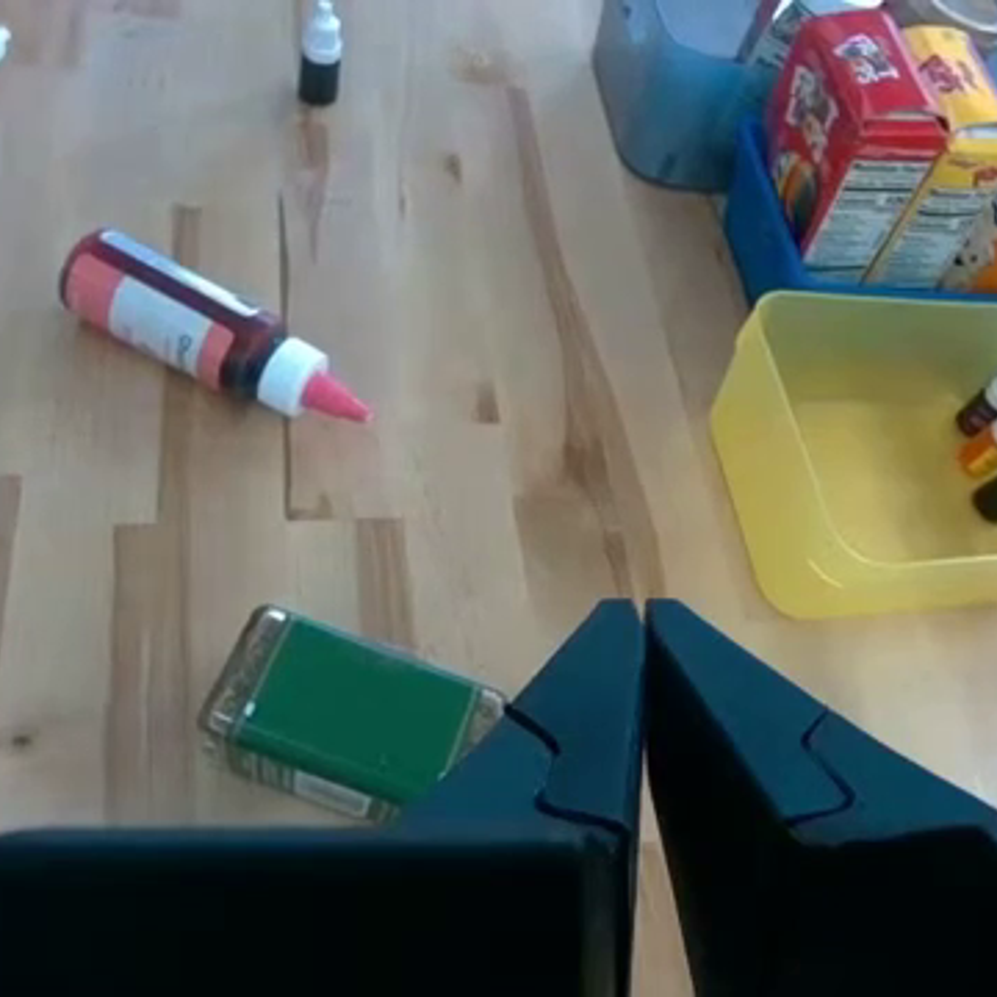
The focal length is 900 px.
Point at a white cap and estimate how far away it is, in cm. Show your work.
Position in the image: (297, 361)
Edge pixels: (271, 408), (309, 344)
Span in the image = √((309 − 271)² + (408 − 344)²) = 74 px
True span ≈ 2.8 cm
Depth = focal length × true span ÷ span in the image = 900 × 2.8 ÷ 74 = 34.1 cm
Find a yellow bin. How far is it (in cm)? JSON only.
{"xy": [859, 369], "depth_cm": 42.2}
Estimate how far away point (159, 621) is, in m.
0.299
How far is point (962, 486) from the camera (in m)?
0.435
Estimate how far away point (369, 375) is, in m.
0.370
